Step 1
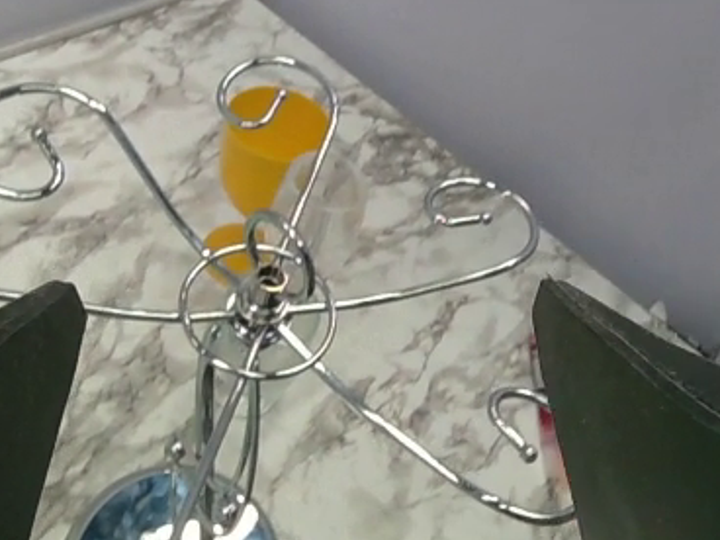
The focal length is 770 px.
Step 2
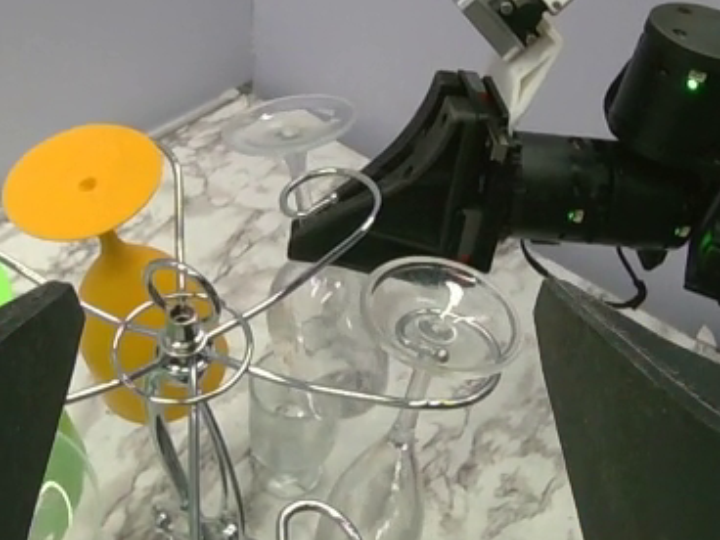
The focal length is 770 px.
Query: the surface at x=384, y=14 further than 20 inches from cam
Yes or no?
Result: yes
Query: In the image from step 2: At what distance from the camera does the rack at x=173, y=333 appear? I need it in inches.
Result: The rack at x=173, y=333 lies at roughly 12.0 inches from the camera.
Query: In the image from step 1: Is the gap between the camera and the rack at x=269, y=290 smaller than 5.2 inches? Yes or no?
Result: no
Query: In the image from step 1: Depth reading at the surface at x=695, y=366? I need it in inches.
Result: The depth of the surface at x=695, y=366 is 4.0 inches.
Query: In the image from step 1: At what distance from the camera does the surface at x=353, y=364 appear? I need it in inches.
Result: From where the picture was taken, the surface at x=353, y=364 is about 26.2 inches away.
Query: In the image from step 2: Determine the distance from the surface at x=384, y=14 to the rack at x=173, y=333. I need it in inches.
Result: The 3D distance between the surface at x=384, y=14 and the rack at x=173, y=333 comes to 26.5 inches.
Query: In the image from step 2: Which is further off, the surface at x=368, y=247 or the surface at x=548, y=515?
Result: Measured from the camera, the farther of the surface at x=368, y=247 and the surface at x=548, y=515 is the surface at x=548, y=515.
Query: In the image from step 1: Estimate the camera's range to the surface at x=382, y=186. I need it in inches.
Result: From where the picture was taken, the surface at x=382, y=186 is about 31.9 inches away.
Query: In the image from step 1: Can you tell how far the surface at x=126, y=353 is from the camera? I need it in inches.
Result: The distance between the lens and the surface at x=126, y=353 is 23.9 inches.
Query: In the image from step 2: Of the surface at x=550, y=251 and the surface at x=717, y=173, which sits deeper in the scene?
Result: In terms of distance to the camera, between the surface at x=550, y=251 and the surface at x=717, y=173 the larger belongs to the surface at x=550, y=251.
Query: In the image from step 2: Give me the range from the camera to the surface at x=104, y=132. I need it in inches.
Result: The picture puts the surface at x=104, y=132 at a depth of 15.0 inches.
